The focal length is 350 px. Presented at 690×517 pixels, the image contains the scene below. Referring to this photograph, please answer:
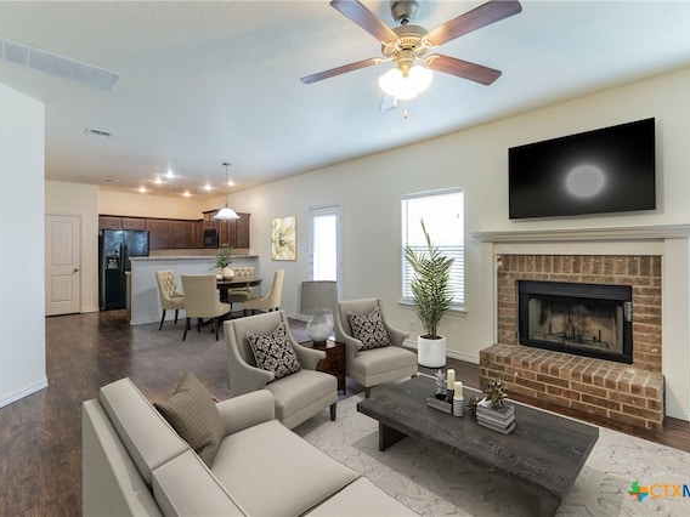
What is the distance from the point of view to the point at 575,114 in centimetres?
346

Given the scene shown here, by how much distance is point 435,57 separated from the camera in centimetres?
204

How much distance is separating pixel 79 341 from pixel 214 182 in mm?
3840

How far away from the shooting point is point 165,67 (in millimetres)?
2759

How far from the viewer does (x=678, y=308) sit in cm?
287

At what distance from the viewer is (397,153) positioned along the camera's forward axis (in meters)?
5.03

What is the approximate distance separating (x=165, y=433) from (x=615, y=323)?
3.85m

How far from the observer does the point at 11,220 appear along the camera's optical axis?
10.5 ft

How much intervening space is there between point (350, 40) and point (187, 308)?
4.52 meters

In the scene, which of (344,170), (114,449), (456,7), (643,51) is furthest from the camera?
(344,170)

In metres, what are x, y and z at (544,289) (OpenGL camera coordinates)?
(2.12, -0.33, -3.70)

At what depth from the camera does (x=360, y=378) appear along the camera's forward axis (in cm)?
316

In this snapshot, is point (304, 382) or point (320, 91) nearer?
point (304, 382)

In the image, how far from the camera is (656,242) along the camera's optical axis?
3008 mm

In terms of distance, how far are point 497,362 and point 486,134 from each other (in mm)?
2575

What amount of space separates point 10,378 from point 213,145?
336 centimetres

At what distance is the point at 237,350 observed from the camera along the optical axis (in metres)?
2.64

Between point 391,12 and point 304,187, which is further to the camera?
point 304,187

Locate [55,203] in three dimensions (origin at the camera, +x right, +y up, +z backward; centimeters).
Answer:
(-600, 114, -714)

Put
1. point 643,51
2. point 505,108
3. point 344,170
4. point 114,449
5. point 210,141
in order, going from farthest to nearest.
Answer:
point 344,170, point 210,141, point 505,108, point 643,51, point 114,449

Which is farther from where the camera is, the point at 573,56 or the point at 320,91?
the point at 320,91

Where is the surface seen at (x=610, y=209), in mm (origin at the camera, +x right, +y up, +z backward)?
(2453, 455, -3225)

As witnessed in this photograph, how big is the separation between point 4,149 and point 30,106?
0.55 m
